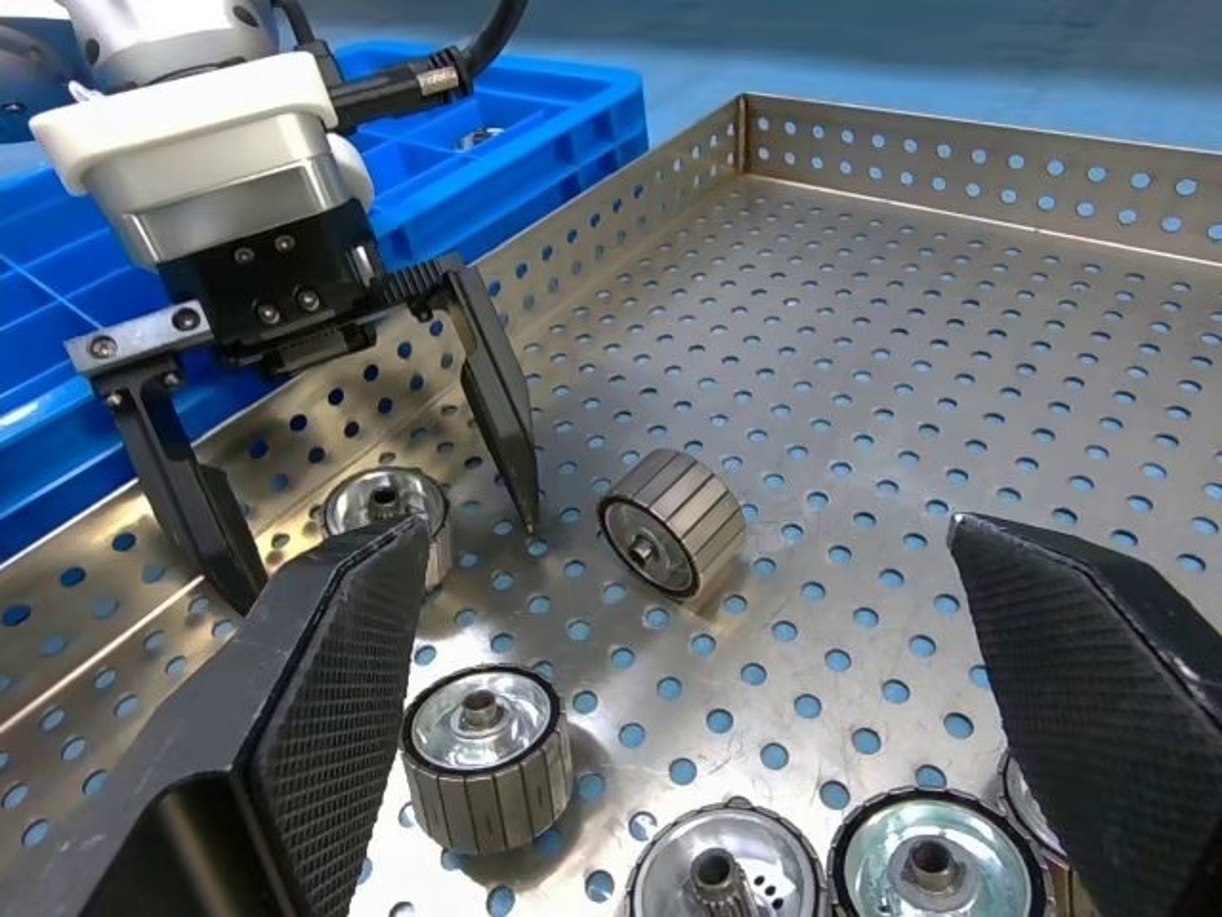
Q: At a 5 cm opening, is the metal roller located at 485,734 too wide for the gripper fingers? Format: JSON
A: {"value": false}
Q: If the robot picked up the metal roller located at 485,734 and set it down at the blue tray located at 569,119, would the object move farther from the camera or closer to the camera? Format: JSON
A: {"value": "farther"}
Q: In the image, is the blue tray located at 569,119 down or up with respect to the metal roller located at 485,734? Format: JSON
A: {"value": "up"}
